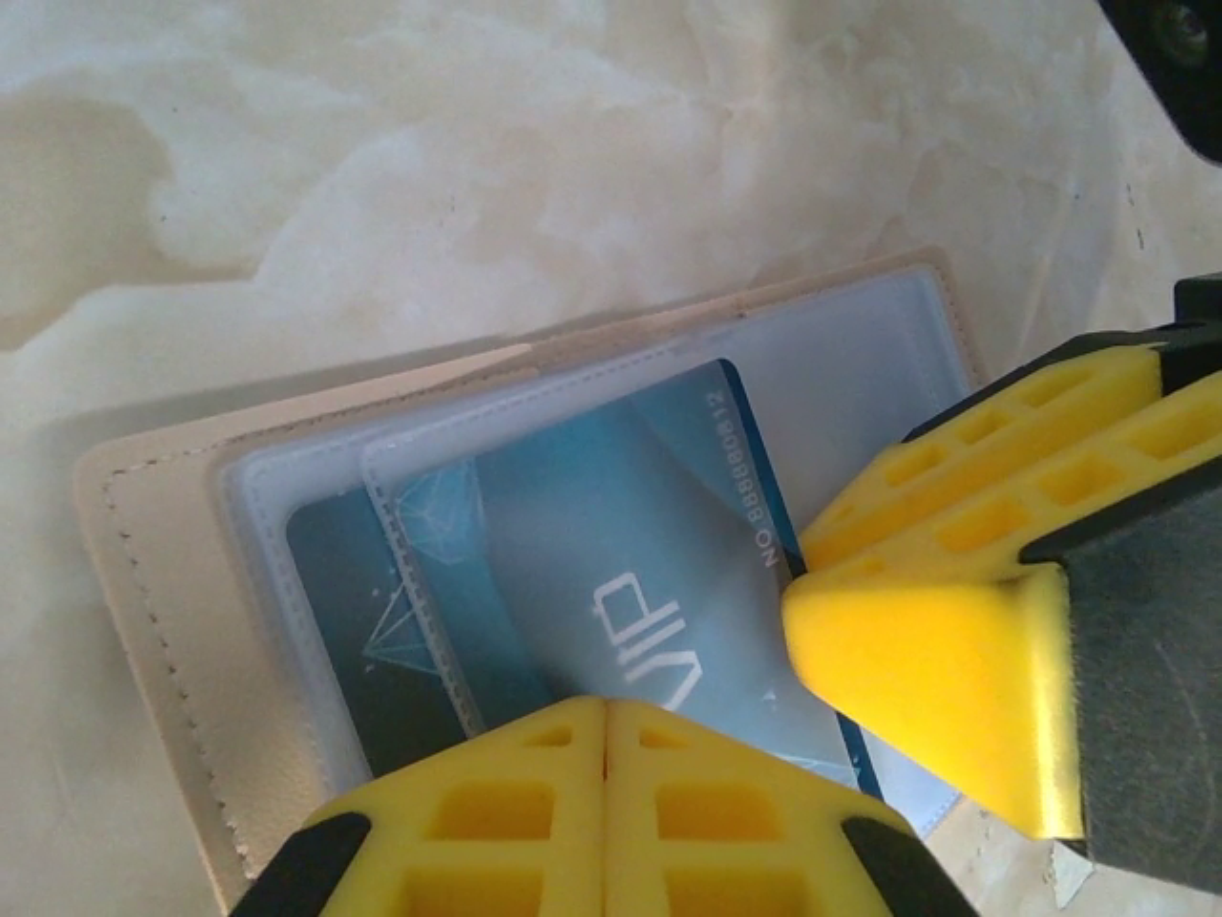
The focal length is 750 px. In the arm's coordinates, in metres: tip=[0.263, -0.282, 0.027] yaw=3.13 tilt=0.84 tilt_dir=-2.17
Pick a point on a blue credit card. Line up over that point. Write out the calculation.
Blue credit card: pixel (608, 554)
Going straight down, the gripper lands at: (550, 726)
Gap right in the image ~ 0.002 m
Gap up in the image ~ 0.023 m
Image right, in the arm's axes = (cos(yaw), sin(yaw)) = (cos(3.13), sin(3.13)) = (-1.000, 0.012)
Image up, in the arm's axes = (-sin(yaw), cos(yaw)) = (-0.012, -1.000)
Move = gap right * image right + gap up * image up = 0.002 * (-1.000, 0.012) + 0.023 * (-0.012, -1.000) = (-0.002, -0.023) m
Goal = tip + move = (0.263, -0.282) + (-0.002, -0.023) = (0.261, -0.305) m
Length of the move = sqrt((-0.002)**2 + (-0.023)**2) = 0.023 m
Lined up before moving (within 0.02 m)? 0.023 >= 0.02, so no
